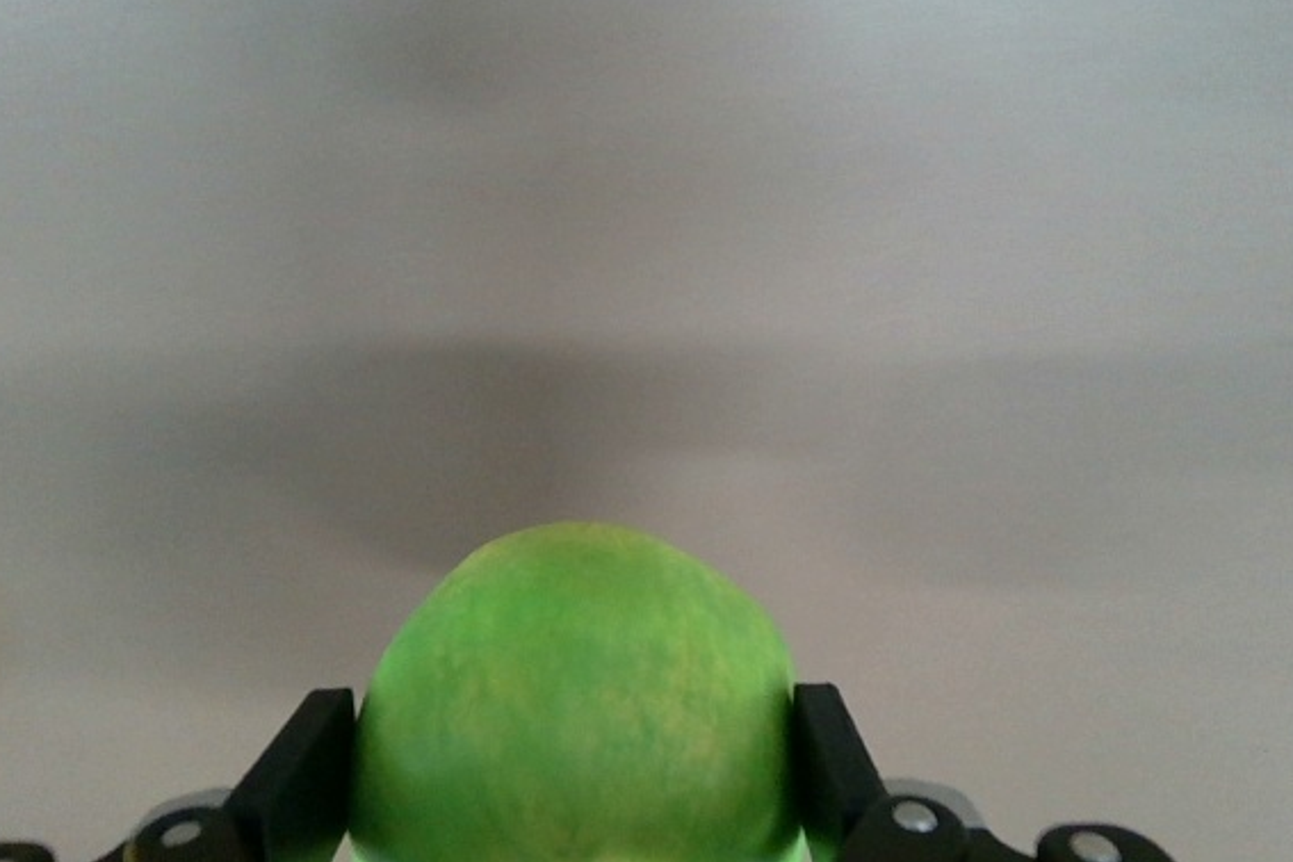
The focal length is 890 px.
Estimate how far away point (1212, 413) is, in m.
0.26
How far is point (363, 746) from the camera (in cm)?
13.7
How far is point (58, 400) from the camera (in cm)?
29.2
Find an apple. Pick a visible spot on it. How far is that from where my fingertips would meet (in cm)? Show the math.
Where the fingertips would meet: at (574, 712), depth ≈ 16.4 cm
Apple: at (573, 751), depth ≈ 12.4 cm
Forward = object depth - fingertip depth = 12.4 - 16.4 = -4.0 cm
Right of the fingertips ≈ 0.3 cm
Down from the fingertips ≈ -0.9 cm
Straight-line distance = √(forward² + right² + down²) = √((-4.0)² + 0.3² + (-0.9)²) = 4.1 cm
